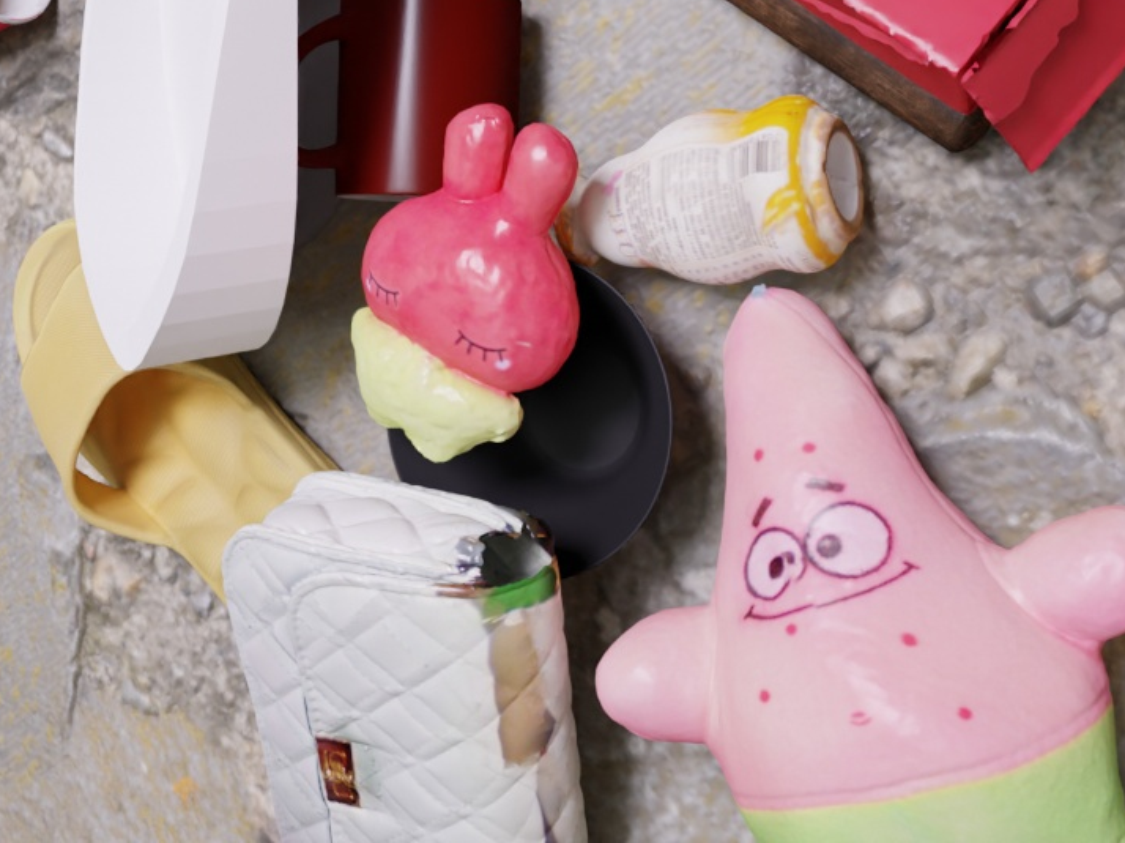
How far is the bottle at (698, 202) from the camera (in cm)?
52.6
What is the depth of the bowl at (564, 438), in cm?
56.4
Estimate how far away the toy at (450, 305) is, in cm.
52.5
